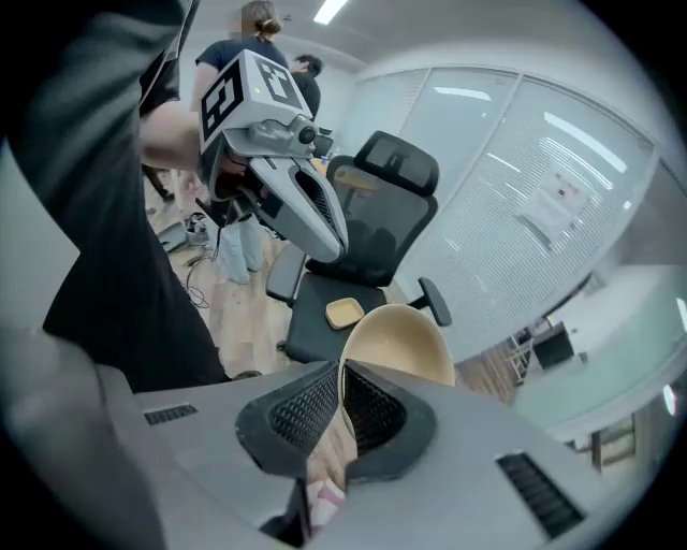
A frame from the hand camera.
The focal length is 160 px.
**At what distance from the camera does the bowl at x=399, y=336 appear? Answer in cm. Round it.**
14 cm

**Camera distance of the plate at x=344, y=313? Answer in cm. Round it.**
73 cm

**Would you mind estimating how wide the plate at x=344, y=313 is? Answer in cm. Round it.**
12 cm

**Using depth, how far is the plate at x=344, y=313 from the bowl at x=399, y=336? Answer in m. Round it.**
0.60 m

